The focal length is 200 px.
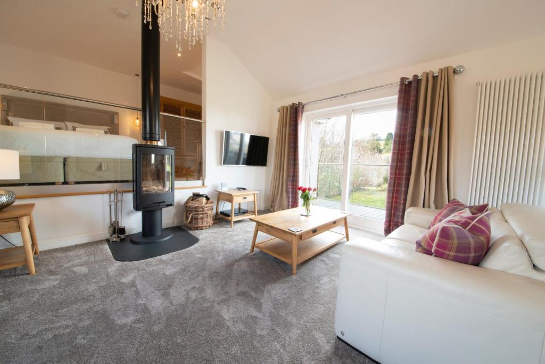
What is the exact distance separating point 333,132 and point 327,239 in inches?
83.6

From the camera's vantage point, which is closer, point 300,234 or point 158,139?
point 300,234

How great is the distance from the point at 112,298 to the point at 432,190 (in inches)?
138

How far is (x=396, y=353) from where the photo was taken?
1004mm

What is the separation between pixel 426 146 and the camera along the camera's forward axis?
2.60 m

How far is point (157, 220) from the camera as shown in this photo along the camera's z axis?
2.74m

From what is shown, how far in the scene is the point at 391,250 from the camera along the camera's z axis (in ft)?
3.64

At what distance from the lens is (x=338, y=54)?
3.07 meters

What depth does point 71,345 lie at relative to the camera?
1.18 meters

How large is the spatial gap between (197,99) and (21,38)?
309 cm

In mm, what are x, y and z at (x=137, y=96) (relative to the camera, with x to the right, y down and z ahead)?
(-3020, -1898, 4559)

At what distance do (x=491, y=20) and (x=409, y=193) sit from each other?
196cm

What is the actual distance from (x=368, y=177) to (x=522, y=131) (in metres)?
1.70

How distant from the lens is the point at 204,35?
3.40 m

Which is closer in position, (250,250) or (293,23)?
(250,250)

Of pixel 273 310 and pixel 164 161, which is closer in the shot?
pixel 273 310

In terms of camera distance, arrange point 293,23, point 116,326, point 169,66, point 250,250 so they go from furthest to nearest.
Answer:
point 169,66 > point 293,23 > point 250,250 > point 116,326

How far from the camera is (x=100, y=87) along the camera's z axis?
4145mm

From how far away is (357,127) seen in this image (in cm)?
352

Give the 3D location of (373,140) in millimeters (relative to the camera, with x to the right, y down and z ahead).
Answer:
(1646, -678, 3338)

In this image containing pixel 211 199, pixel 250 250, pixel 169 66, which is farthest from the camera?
pixel 169 66

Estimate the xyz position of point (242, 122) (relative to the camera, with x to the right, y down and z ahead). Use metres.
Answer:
(-0.60, -1.18, 4.05)

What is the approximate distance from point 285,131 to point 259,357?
366 cm
